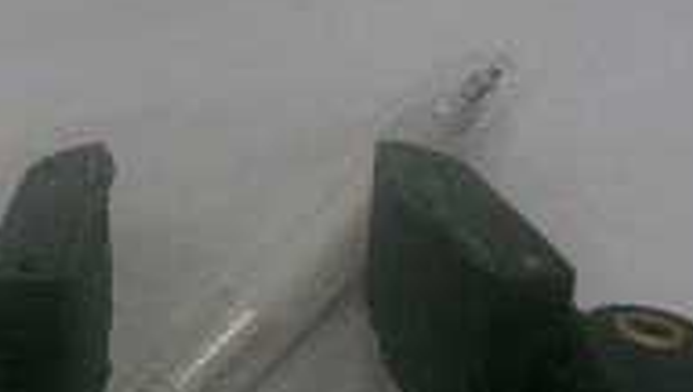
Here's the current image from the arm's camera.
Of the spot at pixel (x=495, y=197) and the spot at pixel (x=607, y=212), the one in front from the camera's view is the spot at pixel (x=495, y=197).
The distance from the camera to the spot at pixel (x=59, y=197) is three inches.
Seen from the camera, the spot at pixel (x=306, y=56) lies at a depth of five inches.
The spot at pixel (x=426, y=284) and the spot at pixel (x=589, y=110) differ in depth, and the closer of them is the spot at pixel (x=426, y=284).
